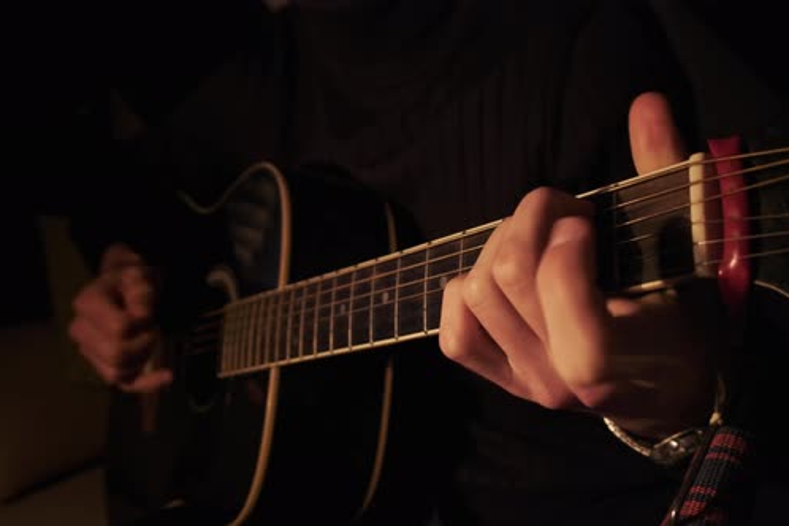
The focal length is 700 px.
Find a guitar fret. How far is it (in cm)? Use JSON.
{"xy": [411, 293], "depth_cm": 41.3}
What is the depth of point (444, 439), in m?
0.58
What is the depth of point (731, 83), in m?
0.59
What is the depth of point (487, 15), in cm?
52.4
